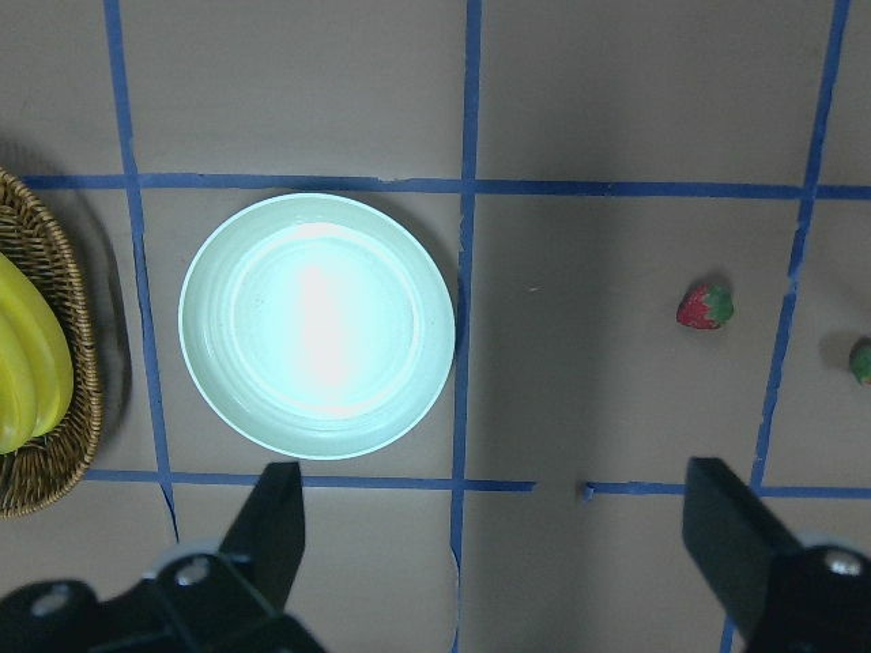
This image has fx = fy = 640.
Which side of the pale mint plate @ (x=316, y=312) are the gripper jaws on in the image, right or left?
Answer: right
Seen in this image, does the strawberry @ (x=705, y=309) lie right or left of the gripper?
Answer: right
